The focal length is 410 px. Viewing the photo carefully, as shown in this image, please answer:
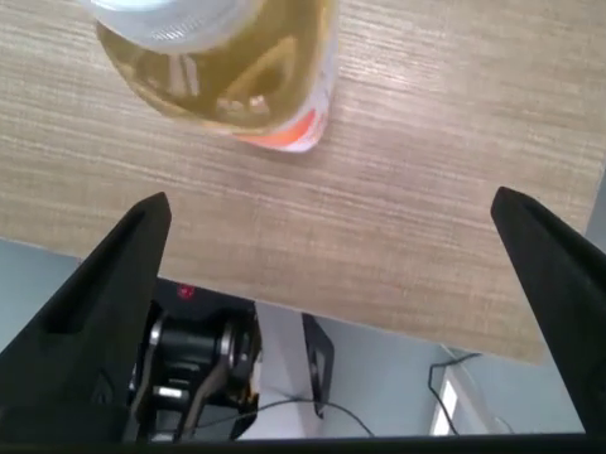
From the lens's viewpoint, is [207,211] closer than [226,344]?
Yes

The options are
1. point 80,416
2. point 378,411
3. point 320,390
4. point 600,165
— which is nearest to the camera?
point 80,416

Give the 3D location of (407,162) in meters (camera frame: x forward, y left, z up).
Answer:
(0.241, -0.060, 0.038)

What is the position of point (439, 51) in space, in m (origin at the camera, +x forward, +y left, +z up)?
(0.233, -0.077, 0.100)

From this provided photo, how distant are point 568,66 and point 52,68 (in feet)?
1.00

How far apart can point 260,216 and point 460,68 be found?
14.2 centimetres

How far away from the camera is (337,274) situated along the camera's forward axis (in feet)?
0.82

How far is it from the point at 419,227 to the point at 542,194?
7.1cm

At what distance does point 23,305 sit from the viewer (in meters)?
1.07

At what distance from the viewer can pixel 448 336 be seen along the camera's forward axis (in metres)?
0.25

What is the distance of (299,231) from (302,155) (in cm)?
4.5

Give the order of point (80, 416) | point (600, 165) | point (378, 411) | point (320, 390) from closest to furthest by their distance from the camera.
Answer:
point (80, 416)
point (600, 165)
point (320, 390)
point (378, 411)

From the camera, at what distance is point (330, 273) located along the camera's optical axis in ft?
0.82

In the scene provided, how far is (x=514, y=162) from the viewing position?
23.6 centimetres

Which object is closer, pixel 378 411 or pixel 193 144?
pixel 193 144

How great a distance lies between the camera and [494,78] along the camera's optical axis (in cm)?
23.2

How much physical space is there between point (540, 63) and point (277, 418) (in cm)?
80.6

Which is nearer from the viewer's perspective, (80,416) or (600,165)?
(80,416)

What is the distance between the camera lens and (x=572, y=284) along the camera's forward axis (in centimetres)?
8.8

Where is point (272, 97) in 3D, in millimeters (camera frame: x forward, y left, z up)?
(104, 8, 33)

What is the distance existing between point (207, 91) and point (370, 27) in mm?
170

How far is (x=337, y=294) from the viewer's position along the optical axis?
0.25 m

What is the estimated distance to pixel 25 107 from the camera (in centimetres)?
25.7
